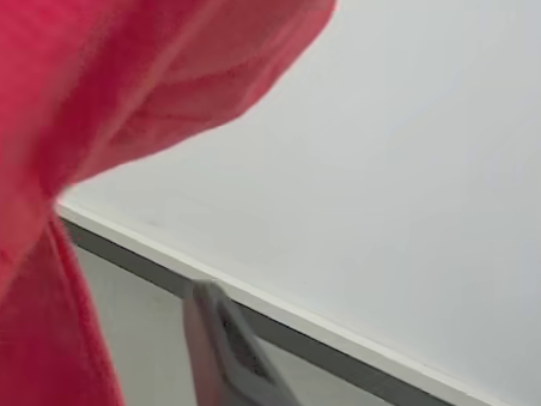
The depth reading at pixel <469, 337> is seventy-one centimetres.
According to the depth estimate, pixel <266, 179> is seventy-three centimetres from the camera.
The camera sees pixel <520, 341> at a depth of sixty-nine centimetres.
